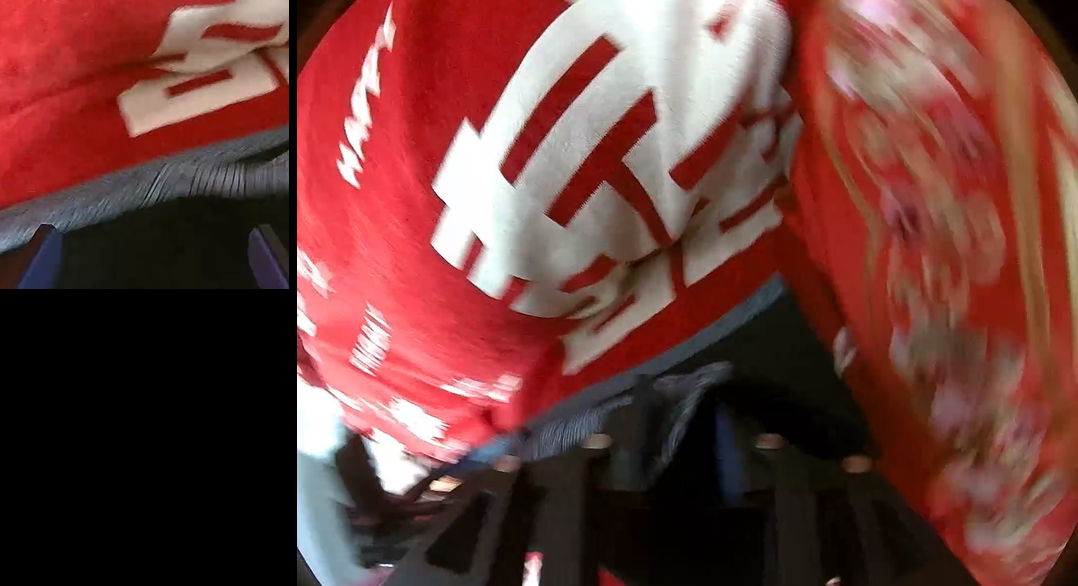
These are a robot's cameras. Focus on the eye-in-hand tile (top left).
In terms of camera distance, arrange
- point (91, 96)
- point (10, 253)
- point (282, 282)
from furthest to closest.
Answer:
point (91, 96), point (10, 253), point (282, 282)

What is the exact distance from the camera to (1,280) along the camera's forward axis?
0.259 ft

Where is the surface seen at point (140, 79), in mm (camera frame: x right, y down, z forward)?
(-4, -58, 284)

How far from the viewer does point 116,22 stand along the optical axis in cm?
20.5

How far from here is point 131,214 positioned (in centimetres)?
23.8

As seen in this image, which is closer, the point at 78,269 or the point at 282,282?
the point at 282,282

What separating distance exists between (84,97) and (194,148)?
101mm

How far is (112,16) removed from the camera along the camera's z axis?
0.653 ft

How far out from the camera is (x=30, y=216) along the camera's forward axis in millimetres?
216

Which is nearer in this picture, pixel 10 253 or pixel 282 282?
pixel 282 282

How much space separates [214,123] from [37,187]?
0.162 metres

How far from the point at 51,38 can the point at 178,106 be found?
0.444 ft

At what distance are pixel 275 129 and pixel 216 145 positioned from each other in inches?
2.63

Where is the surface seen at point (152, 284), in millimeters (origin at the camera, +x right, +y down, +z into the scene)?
(5, 101, 218)

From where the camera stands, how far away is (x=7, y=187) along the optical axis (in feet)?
0.773

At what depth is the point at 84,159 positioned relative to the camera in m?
0.256

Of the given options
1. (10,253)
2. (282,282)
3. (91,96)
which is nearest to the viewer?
(282,282)

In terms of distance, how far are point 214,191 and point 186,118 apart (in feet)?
0.238

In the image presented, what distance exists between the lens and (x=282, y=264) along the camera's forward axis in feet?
0.277

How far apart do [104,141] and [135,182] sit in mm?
43

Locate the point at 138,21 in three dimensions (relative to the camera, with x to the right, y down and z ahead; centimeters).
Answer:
(-0.4, -8.5, 21.2)

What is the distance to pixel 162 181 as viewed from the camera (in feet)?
0.830
